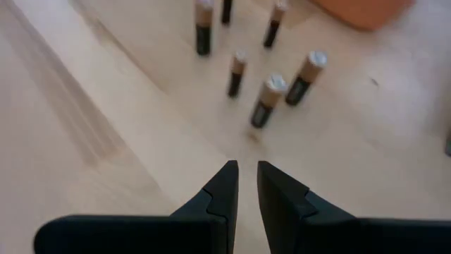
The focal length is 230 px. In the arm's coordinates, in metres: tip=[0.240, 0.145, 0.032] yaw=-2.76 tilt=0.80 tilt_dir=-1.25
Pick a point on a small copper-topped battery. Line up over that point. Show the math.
Small copper-topped battery: pixel (238, 61)
Going straight down, the gripper lands at: (238, 185)
Error right in the picture ≈ -0.003 m
Error up in the picture ≈ 0.073 m
Picture right, in the arm's axes = (cos(yaw), sin(yaw)) = (cos(-2.76), sin(-2.76)) = (-0.928, -0.372)
Picture up, in the arm's axes = (-sin(yaw), cos(yaw)) = (0.372, -0.928)
Move = error right · picture right + error up · picture up = -0.003 · (-0.928, -0.372) + 0.073 · (0.372, -0.928) = (0.030, -0.067) m
New position = tip + move = (0.240, 0.145) + (0.030, -0.067) = (0.270, 0.078) m
Length of the move = √(0.030² + (-0.067)²) = 0.073 m
Lined up to begin with (within 0.02 m)? 0.073 ≥ 0.02, so no
